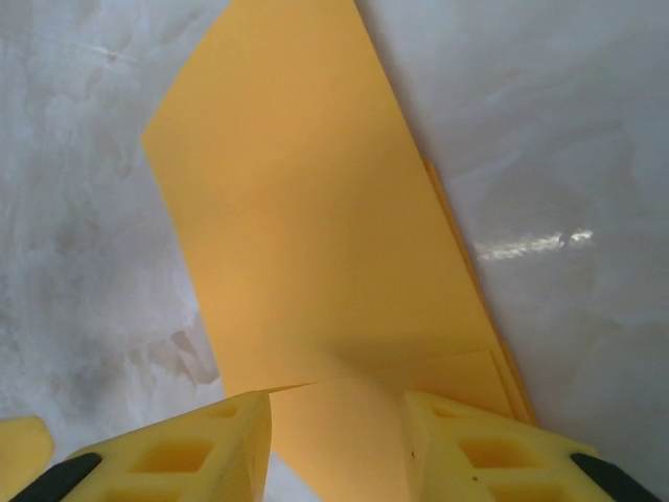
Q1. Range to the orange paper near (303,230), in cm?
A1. The depth is 11.0cm.

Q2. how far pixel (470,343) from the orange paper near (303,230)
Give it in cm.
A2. Close to 5.1cm.

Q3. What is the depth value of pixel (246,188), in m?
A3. The depth is 0.122m.

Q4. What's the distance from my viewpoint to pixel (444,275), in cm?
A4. It's 8.9cm away.

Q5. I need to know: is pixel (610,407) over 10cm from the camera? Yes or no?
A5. no

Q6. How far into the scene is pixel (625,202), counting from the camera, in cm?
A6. The camera is 7.1cm from pixel (625,202).

